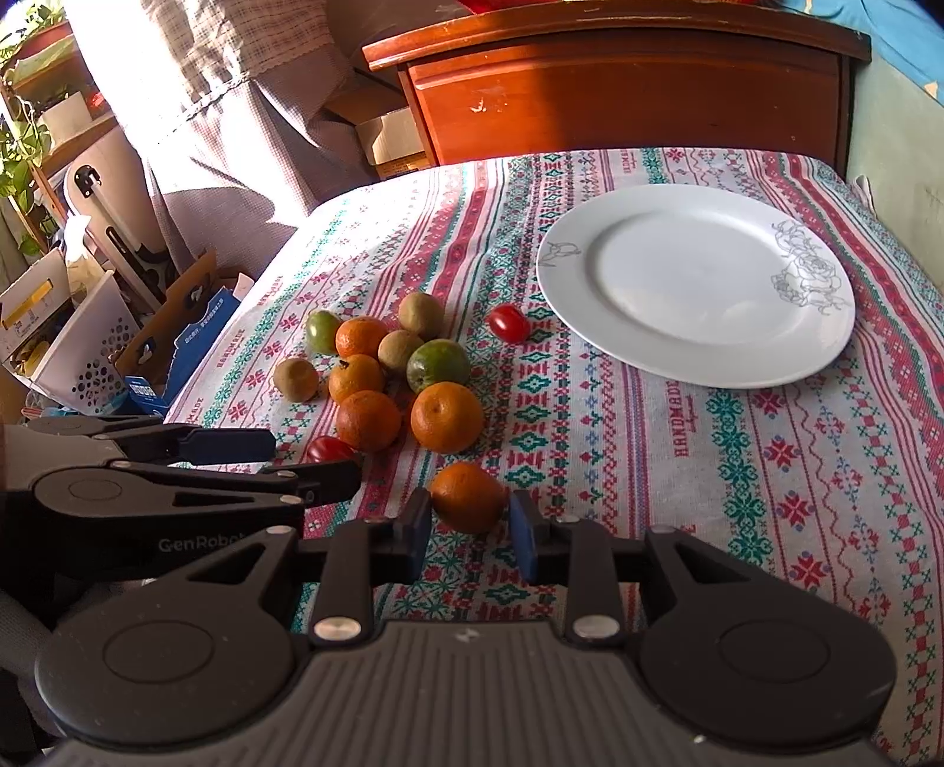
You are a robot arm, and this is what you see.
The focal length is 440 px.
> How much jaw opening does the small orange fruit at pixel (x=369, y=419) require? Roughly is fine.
3 centimetres
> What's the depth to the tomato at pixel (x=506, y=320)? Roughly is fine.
24 centimetres
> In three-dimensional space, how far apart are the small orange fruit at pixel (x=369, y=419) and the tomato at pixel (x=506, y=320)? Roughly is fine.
9 centimetres
